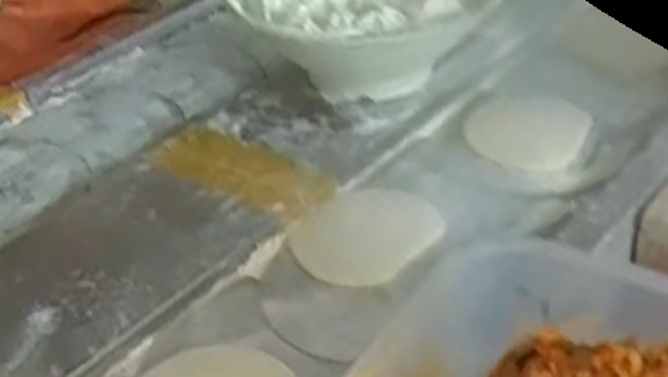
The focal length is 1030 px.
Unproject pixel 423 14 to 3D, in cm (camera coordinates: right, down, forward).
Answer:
(6.3, -12.3, 73.2)

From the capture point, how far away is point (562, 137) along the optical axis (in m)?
0.767

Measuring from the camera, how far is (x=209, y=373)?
0.584m

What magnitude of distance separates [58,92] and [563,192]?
44.2 cm

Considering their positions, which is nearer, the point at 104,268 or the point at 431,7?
the point at 104,268

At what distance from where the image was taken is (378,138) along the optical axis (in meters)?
0.764

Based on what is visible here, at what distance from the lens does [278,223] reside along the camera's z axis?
69.4 centimetres

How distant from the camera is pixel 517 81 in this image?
859 mm

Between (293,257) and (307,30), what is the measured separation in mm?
172

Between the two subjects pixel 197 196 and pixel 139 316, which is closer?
pixel 139 316

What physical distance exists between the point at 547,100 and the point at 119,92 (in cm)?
35.7

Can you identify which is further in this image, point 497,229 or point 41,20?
point 41,20

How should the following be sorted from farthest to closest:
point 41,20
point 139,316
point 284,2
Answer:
point 41,20, point 284,2, point 139,316

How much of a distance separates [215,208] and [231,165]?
5.3cm

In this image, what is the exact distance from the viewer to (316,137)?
769mm

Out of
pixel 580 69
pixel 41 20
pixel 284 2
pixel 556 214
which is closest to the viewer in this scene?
pixel 556 214

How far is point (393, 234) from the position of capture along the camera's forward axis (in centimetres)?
67.6

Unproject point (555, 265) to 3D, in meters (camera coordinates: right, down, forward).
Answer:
(0.131, 0.045, 0.608)

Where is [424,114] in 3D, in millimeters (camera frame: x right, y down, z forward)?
(70, -58, 801)

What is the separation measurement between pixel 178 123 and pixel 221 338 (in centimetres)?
26.5

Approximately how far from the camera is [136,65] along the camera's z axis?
911 millimetres

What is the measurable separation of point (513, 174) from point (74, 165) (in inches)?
12.93

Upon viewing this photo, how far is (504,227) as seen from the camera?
675 mm
